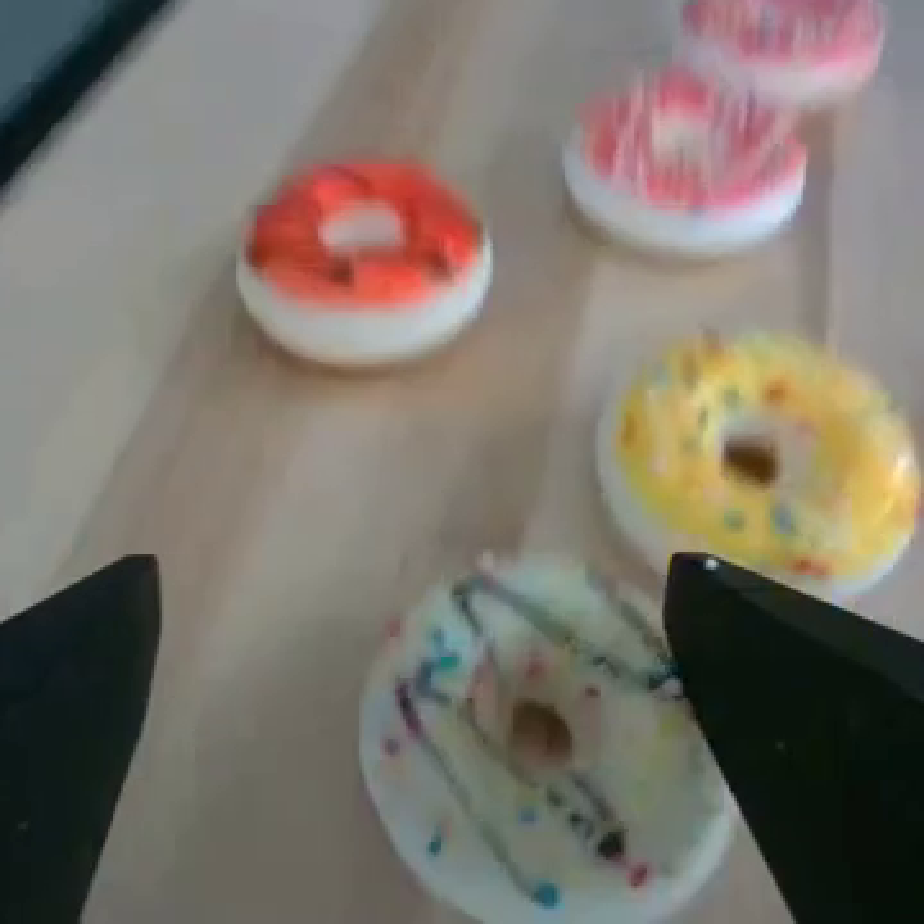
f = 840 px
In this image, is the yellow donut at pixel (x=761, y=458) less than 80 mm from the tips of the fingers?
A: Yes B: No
A
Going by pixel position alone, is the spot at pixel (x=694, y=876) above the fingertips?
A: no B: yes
A
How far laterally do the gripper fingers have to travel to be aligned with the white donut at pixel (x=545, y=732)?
13 mm right
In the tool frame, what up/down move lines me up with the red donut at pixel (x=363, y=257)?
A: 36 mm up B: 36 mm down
A
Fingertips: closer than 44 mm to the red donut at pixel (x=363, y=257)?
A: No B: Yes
A
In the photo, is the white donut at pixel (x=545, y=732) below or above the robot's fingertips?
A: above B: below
B
